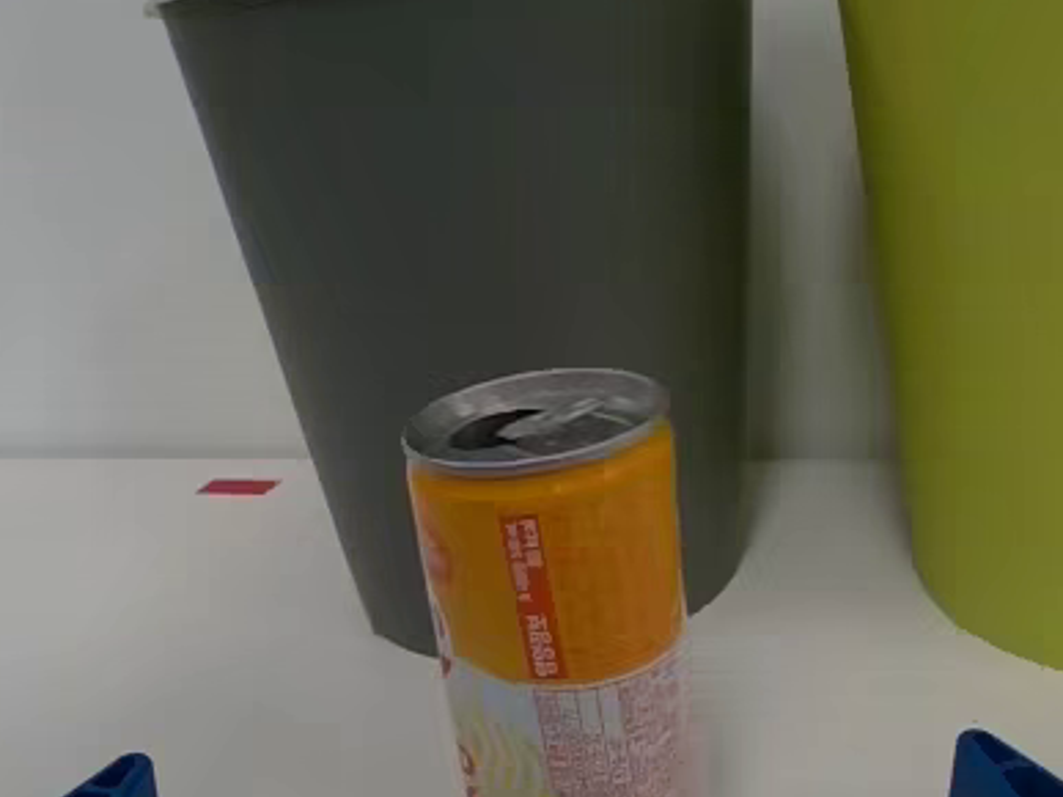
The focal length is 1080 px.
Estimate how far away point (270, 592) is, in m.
0.461
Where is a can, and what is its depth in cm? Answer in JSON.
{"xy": [547, 548], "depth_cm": 19.2}
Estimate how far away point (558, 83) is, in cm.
29.6
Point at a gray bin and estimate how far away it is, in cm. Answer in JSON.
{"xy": [407, 180], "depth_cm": 30.6}
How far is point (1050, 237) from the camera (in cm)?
27.8
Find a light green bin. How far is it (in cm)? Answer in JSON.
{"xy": [1034, 78], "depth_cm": 26.3}
